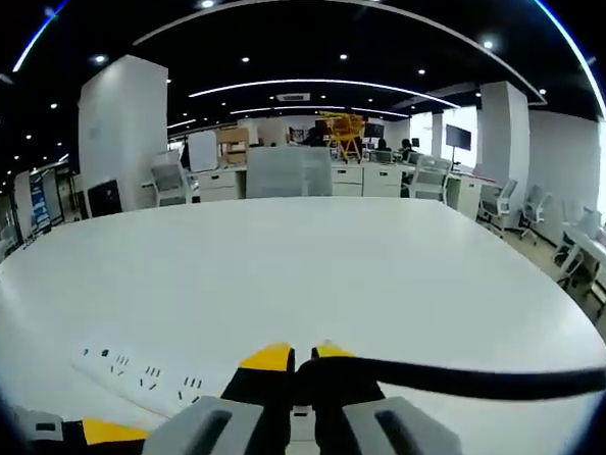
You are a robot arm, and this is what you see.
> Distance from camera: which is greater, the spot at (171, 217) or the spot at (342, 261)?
the spot at (171, 217)
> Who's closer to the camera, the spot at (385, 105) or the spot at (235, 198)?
the spot at (235, 198)
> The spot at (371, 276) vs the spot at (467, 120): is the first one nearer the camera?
yes
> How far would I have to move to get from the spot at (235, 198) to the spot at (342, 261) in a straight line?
1.87 metres
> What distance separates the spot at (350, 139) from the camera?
2.06 metres
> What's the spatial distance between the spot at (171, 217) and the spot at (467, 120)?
6.28 metres
